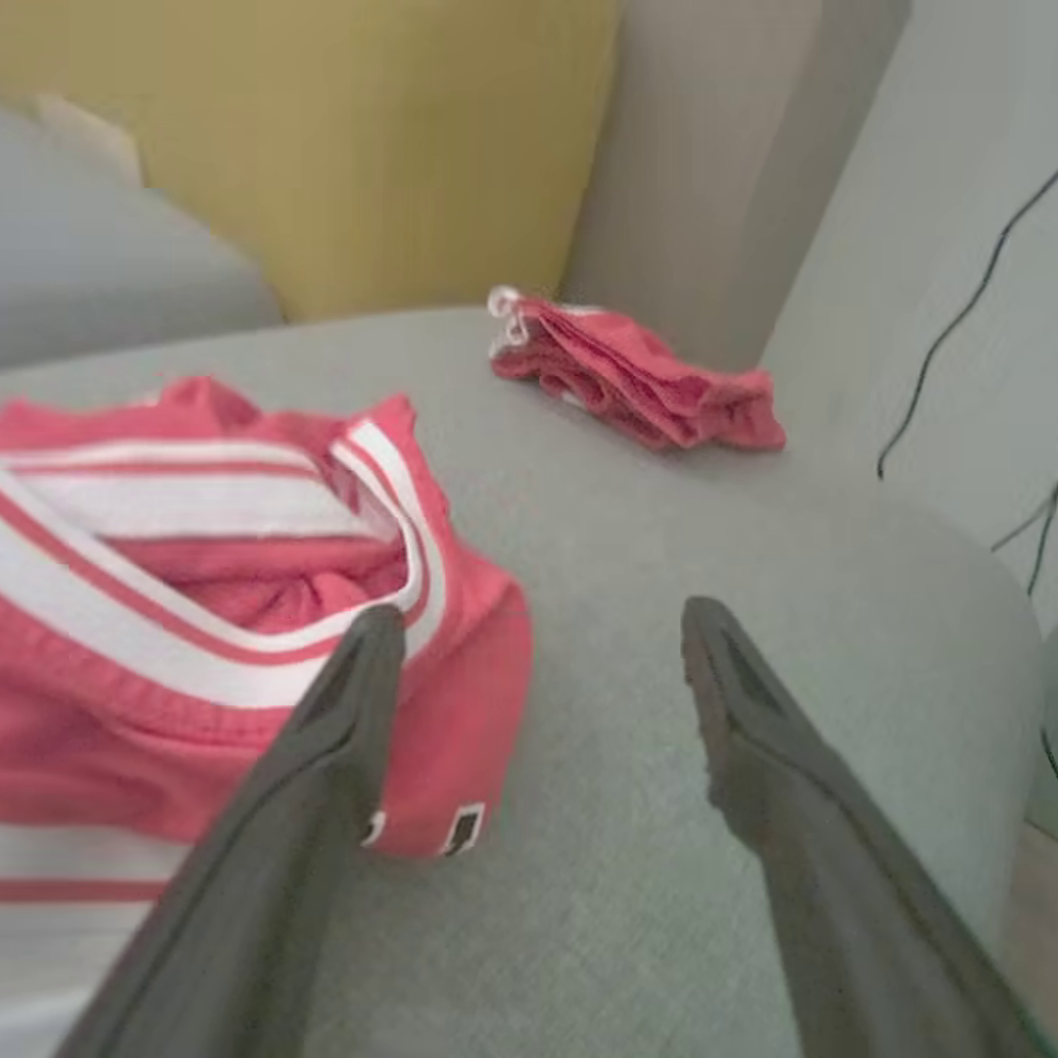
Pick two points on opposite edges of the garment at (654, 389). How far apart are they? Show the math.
Real size ≈ 20.4 cm
Endpoints: (506, 329), (786, 442)
Apparent size = √((786 − 506)² + (442 − 329)²) = 302 px
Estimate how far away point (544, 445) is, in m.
0.395
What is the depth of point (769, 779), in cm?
7.6
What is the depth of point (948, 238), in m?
0.826
